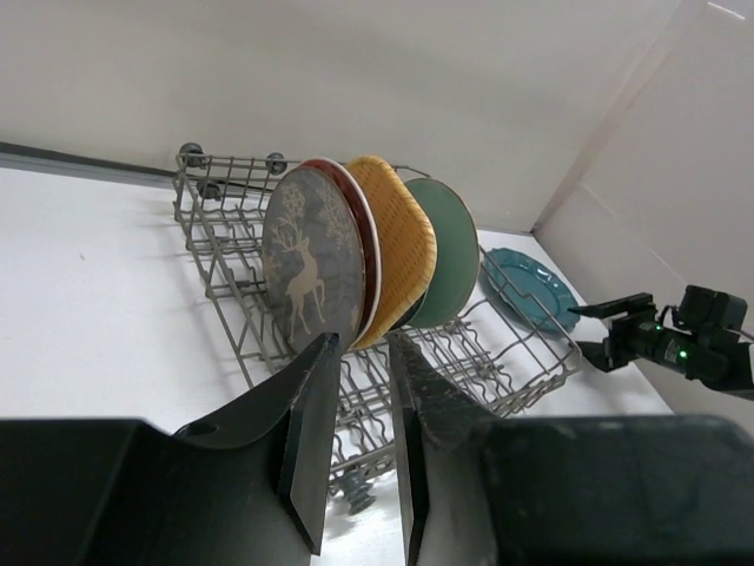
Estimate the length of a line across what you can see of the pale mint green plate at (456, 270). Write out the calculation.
Physical size ≈ 17.2 cm
Edge pixels: (441, 182), (444, 321)
Apparent size = √((444 - 441)² + (321 - 182)²) = 139 px
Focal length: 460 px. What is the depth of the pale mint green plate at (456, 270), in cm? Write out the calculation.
Distance = focal length · physical size / apparent size = 460 · 17.2 / 139 = 56.9 cm
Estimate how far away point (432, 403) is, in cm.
8.6
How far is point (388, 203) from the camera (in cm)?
50.6
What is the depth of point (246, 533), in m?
0.060
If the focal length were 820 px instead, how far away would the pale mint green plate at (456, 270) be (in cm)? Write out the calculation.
Distance = focal length · physical size / apparent size = 820 · 17.2 / 139 = 101.5 cm
